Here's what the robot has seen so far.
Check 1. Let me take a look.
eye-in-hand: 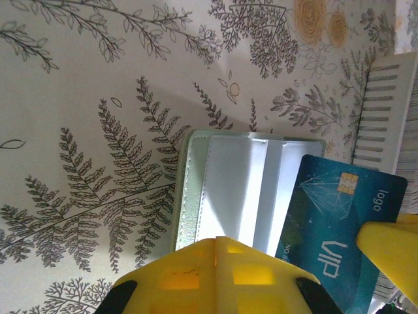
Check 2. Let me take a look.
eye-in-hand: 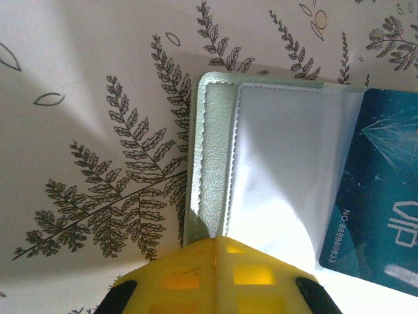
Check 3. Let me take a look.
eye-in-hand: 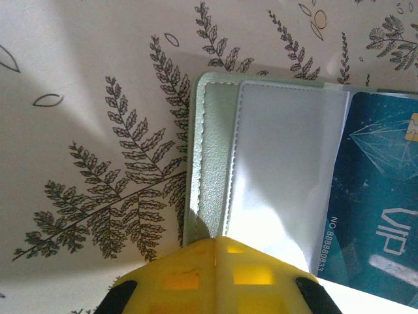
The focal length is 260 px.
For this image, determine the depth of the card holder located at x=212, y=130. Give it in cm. 8.6
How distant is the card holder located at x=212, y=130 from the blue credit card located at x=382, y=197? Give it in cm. 7.9
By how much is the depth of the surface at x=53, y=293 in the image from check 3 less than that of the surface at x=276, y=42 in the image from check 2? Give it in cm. 2.4
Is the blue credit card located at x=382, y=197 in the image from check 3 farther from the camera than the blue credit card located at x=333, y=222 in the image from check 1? no
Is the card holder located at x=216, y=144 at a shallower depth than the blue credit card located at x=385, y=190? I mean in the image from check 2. yes
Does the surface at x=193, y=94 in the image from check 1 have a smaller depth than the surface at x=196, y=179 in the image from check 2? no
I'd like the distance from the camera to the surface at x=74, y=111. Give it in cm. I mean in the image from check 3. 6.9
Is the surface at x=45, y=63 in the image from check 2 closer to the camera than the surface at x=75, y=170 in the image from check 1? yes
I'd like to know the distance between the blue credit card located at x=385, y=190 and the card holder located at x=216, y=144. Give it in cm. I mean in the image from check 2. 8.2
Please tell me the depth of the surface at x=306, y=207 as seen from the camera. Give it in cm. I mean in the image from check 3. 11.2
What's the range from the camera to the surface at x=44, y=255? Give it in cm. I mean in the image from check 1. 9.8
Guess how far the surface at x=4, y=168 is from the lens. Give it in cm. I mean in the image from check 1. 8.6
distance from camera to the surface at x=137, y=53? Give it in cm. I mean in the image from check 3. 7.4
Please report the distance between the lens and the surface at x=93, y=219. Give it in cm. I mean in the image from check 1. 10.7
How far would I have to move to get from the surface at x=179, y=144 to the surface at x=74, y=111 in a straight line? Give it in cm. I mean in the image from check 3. 3.2
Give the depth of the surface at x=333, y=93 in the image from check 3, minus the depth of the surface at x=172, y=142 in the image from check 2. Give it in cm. 2.2
